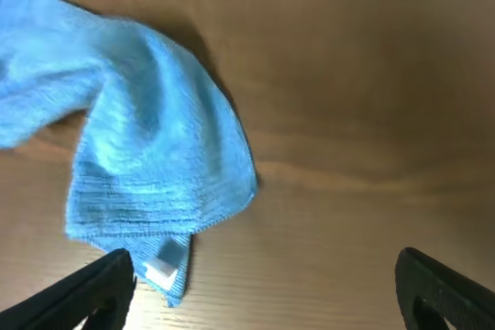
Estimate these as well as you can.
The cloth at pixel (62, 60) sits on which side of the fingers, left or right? left
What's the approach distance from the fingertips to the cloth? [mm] 142
